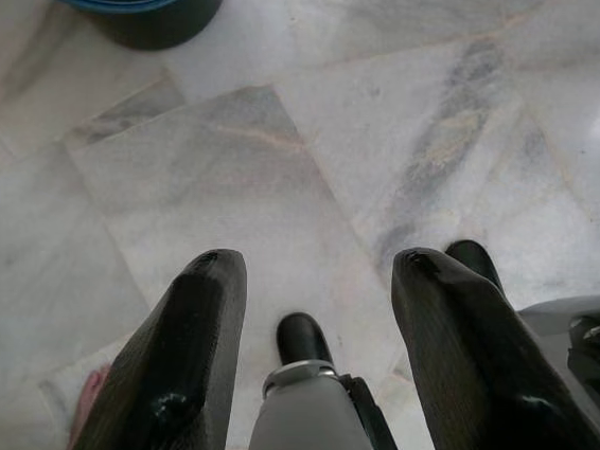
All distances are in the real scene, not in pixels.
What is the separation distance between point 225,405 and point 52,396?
709mm

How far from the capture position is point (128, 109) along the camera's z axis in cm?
65.3

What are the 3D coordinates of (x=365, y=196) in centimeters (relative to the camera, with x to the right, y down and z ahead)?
(9.7, -4.3, 64.9)

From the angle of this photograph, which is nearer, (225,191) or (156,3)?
(156,3)

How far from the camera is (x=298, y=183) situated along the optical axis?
64.9 centimetres

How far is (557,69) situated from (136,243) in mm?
695

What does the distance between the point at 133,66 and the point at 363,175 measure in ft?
1.281

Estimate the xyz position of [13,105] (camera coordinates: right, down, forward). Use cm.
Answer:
(-44.5, -18.6, 65.4)

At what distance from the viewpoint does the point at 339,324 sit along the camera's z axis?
64.1 centimetres

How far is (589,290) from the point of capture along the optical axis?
649mm

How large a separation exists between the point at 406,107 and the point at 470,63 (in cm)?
12.0

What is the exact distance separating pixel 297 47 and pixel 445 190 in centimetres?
31.3

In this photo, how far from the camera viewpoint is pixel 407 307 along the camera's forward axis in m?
0.095

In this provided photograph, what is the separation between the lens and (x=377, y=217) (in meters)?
0.648

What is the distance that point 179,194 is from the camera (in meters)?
0.649

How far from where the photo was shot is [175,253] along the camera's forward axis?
0.647 metres

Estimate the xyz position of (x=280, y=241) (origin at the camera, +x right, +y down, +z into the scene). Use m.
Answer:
(-0.030, 0.025, 0.646)

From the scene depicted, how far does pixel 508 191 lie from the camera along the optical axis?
65.3 cm

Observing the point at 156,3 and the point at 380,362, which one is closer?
the point at 156,3

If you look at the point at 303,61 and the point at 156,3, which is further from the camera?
the point at 303,61

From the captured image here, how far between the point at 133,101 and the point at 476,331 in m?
0.685
